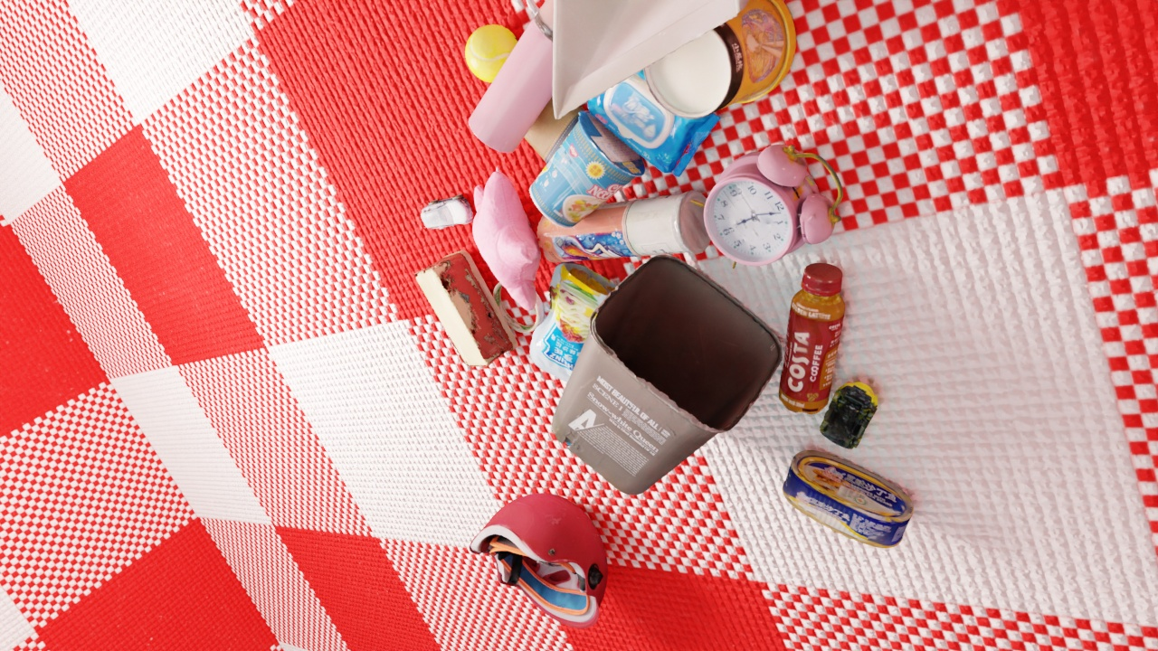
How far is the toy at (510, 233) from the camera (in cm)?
108.4
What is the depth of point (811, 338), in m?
0.888
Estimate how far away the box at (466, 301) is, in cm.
122.9
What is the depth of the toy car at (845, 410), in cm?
95.3
